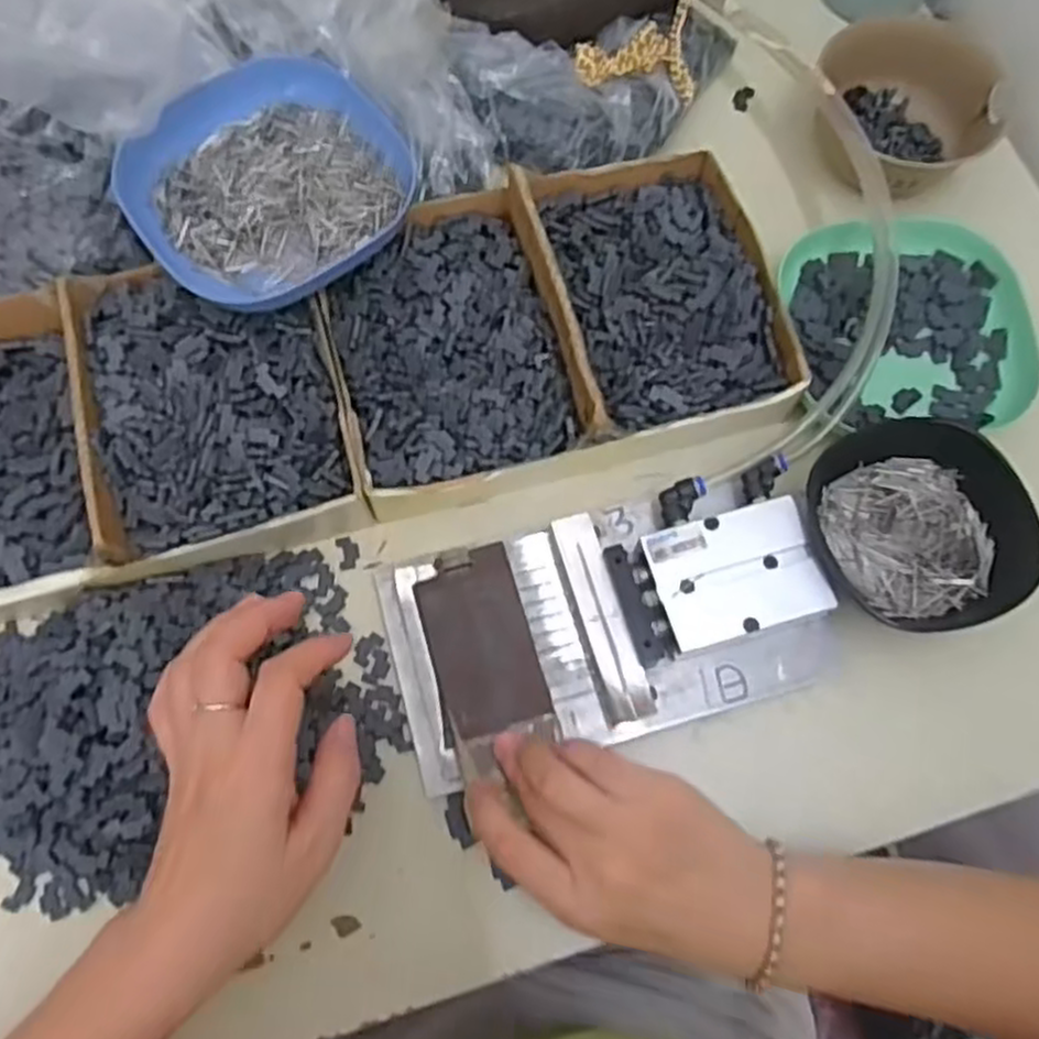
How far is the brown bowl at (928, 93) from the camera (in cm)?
51.9
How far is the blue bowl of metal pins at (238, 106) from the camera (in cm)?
46.6
